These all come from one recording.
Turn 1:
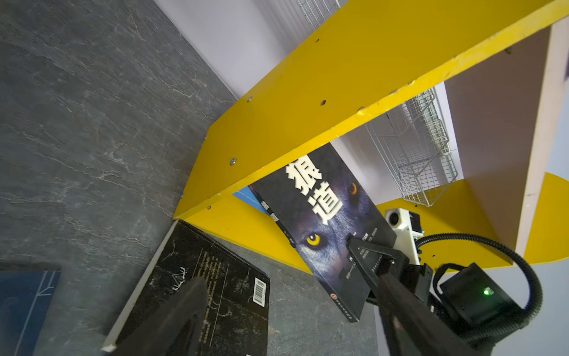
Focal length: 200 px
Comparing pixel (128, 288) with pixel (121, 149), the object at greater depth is pixel (121, 149).
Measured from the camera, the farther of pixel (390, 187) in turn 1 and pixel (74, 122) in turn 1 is pixel (390, 187) in turn 1.
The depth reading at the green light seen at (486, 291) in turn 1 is 0.254m.
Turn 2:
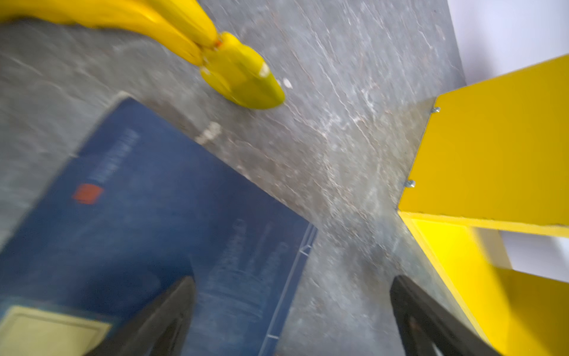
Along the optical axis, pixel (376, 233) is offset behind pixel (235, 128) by 0.077m.
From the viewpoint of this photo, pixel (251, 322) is 0.113m away.
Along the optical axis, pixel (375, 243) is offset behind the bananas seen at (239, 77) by 0.102m.
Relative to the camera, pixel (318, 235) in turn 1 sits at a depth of 0.252m.
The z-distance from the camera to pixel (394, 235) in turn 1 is 0.309m.
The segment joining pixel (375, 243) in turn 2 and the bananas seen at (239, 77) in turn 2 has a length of 0.185m.
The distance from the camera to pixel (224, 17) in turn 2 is 0.123m.
